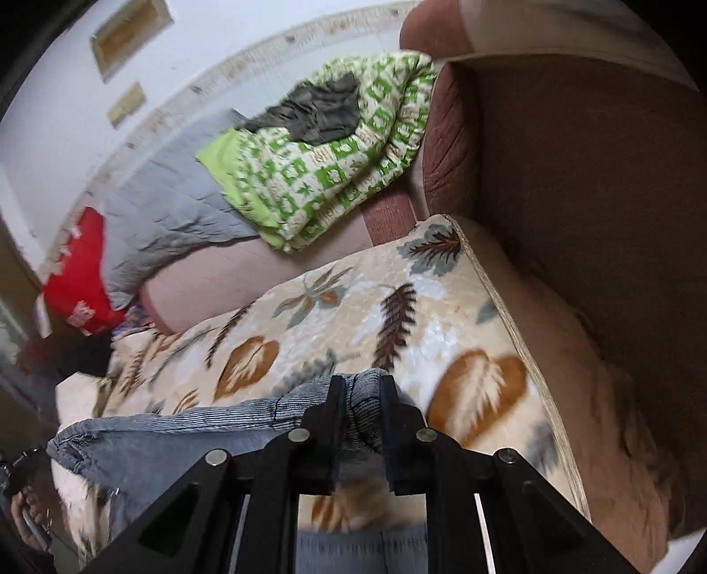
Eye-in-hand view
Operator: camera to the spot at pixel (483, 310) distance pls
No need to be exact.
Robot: Around 14 in
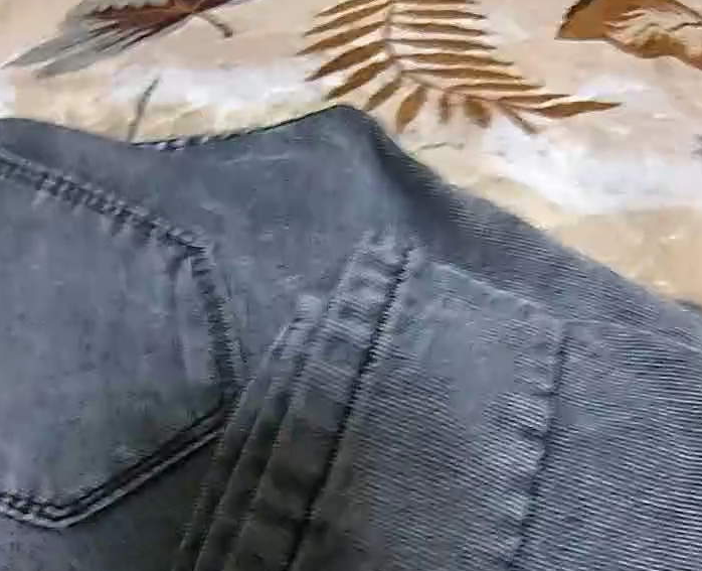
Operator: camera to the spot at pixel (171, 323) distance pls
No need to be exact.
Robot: Around 7 in
